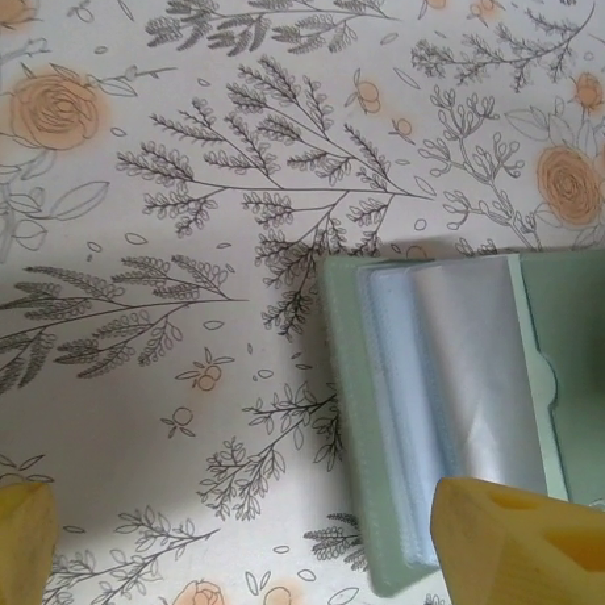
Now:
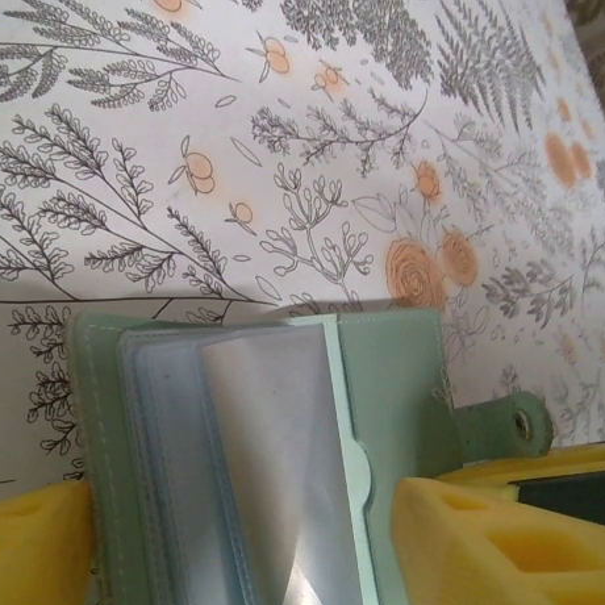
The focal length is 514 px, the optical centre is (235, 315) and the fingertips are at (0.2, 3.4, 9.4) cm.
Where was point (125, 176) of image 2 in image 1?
[313, 103]
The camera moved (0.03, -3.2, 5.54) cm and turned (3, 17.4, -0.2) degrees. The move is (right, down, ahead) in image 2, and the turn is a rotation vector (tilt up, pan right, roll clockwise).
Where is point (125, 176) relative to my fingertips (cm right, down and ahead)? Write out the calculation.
Same point in image 1: (313, 103)
Lens distortion: small
Corrected for the turn = (313, 103) rotated by (-3, -17.4, 0.2) degrees = (156, 134)
Parallax in y = 134 - 176 = -42 px
Pixels from centre = 134 - 315 = -181 px
Depth = (focal length × move down - pixels from centre × move ahead) / parallax = (514 × (-3.2) - (-181) × 5.54) / (-42) = (-1644.8 - (-1002.74)) / (-42) = -642.06 / (-42) = 15.3 cm
Right of the camera = (x - centre x) × depth / focal length = (125 - 235) × 15.3 / 514 = -3.3 cm
Down from the camera = (y - centre y) × depth / focal length = (176 - 315) × 15.3 / 514 = -4.1 cm
From the fingertips = (right, down, depth) - fingertips = (-3.3, -4.1, 15.3) - (0.2, 3.4, 9.4) = (-3.5, -7.5, 5.9) cm
Is that point where the fingertips would close? no
